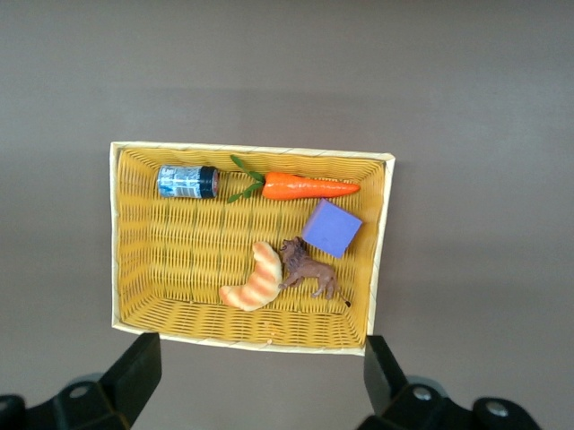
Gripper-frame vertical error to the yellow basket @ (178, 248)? down by 38 millimeters
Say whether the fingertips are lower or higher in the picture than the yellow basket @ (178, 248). lower
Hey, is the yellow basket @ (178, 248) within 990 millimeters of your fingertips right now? yep
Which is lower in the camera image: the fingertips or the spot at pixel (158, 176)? the fingertips
